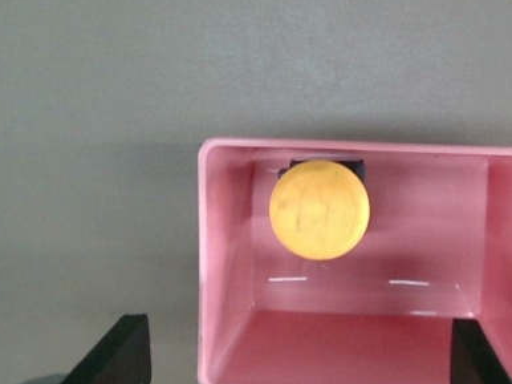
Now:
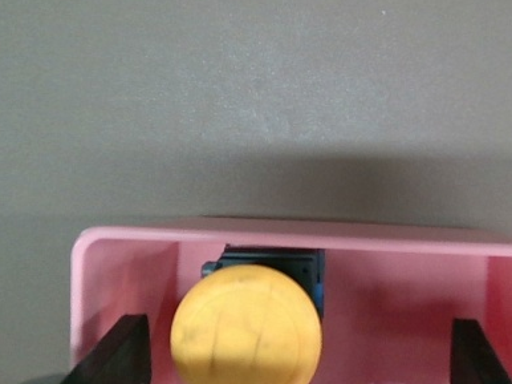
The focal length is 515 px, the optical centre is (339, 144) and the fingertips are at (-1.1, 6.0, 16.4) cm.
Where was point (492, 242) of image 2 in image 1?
[489, 146]
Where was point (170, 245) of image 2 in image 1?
[250, 160]
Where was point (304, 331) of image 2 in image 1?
[358, 202]
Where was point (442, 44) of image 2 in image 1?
[453, 6]
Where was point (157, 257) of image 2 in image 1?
[242, 168]
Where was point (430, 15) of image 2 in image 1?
out of view
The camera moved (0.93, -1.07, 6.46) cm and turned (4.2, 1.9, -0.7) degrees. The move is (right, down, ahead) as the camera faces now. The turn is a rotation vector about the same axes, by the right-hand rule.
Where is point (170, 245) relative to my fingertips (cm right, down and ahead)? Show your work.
Match in image 1: (250, 160)
Lens distortion: small
Corrected for the turn = (250, 160) rotated by (-4.2, -1.9, 0.7) degrees = (231, 197)
Shift in x = 231 − 170 = 61 px
Pixels from centre = 231 − 339 = -108 px
Depth = (focal length × move right − pixels from centre × move ahead) / shift = (515 × 0.93 − (-108) × 6.46) / 61 = (478.95 − (-697.68)) / 61 = 1176.63 / 61 = 19.3 cm
Right of the camera = (x − centre x) × depth / focal length = (170 − 339) × 19.3 / 515 = -6.3 cm
Down from the camera = (y − centre y) × depth / focal length = (245 − 144) × 19.3 / 515 = 3.8 cm
From the fingertips = (right, down, depth) − fingertips = (-6.3, 3.8, 19.3) − (-1.1, 6.0, 16.4) = (-5.2, -2.2, 2.9) cm
Between the fingers? no
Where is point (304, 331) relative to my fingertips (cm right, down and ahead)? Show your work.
Match in image 1: (358, 202)
Lens distortion: small
Corrected for the turn = (358, 202) rotated by (-4.2, -1.9, 0.7) degrees = (340, 241)
Shift in y = 241 − 331 = -90 px
Pixels from centre = 241 − 144 = 97 px
Depth = (focal length × move down − pixels from centre × move ahead) / shift = (515 × (-1.07) − 97 × 6.46) / (-90) = (-551.05 − 626.62) / (-90) = -1177.67 / (-90) = 13.1 cm
Right of the camera = (x − centre x) × depth / focal length = (304 − 339) × 13.1 / 515 = -0.9 cm
Down from the camera = (y − centre y) × depth / focal length = (331 − 144) × 13.1 / 515 = 4.8 cm
From the fingertips = (right, down, depth) − fingertips = (-0.9, 4.8, 13.1) − (-1.1, 6.0, 16.4) = (0.2, -1.2, -3.3) cm
Between the fingers? maybe
